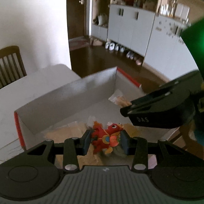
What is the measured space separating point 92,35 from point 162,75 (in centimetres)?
196.1

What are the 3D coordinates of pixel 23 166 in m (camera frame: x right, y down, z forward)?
(-0.048, 0.038, 0.051)

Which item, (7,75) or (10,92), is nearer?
(10,92)

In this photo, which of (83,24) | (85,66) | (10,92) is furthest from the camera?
(83,24)

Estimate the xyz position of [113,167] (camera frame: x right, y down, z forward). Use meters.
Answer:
(0.006, 0.037, 0.059)

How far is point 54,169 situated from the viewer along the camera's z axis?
0.178 feet

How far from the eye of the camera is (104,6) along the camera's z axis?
2.020 meters

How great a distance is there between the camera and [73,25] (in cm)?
231.4

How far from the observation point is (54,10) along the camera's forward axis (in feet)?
2.484

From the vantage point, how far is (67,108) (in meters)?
0.294

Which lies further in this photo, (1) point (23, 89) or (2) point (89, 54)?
(2) point (89, 54)

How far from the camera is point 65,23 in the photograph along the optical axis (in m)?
0.921

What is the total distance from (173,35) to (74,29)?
2.222 meters

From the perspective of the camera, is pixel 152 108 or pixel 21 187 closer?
pixel 21 187

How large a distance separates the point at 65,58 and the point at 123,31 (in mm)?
1267

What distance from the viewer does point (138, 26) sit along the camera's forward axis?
152.5 centimetres

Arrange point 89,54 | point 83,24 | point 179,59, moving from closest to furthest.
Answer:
point 179,59 → point 89,54 → point 83,24

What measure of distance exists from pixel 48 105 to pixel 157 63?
1791 millimetres

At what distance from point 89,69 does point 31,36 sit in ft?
3.533

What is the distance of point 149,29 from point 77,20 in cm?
179.0

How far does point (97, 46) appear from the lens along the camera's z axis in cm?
235.5

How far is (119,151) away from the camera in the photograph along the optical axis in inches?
9.67

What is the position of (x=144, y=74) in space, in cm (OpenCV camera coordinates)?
(66.3, -43.2, 174.8)
